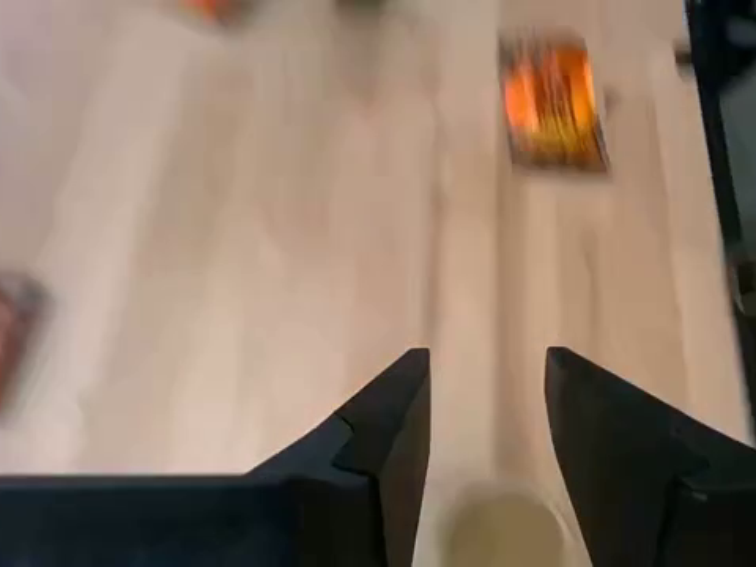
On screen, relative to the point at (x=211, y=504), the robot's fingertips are higher.
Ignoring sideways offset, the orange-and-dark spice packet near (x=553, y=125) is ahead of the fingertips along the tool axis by 322 mm.
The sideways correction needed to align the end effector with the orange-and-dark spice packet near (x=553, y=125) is 82 mm to the right.
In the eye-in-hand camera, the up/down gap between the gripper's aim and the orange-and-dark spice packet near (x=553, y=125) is 40 mm up.
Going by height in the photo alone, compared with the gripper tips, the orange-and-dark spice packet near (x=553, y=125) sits higher.
